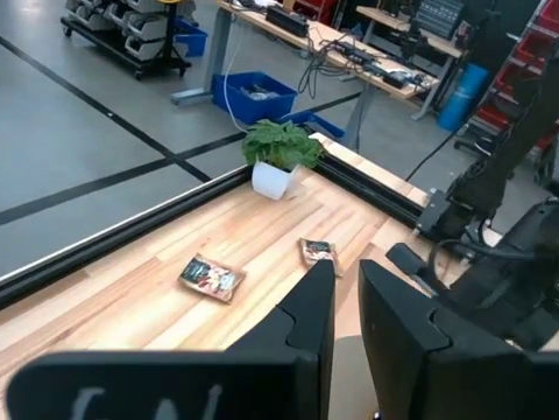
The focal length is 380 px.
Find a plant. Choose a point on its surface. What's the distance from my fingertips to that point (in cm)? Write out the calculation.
Where the fingertips would meet: at (347, 279), depth ≈ 11.0 cm
Plant: at (277, 144), depth ≈ 62.4 cm
Forward = object depth - fingertip depth = 62.4 - 11.0 = 51.4 cm
Right of the fingertips ≈ -6.8 cm
Down from the fingertips ≈ -13.3 cm
Straight-line distance = √(forward² + right² + down²) = √(51.4² + (-6.8)² + (-13.3)²) = 53.5 cm
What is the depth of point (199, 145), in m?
2.429
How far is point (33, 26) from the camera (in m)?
3.018
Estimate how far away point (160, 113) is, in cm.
257.6
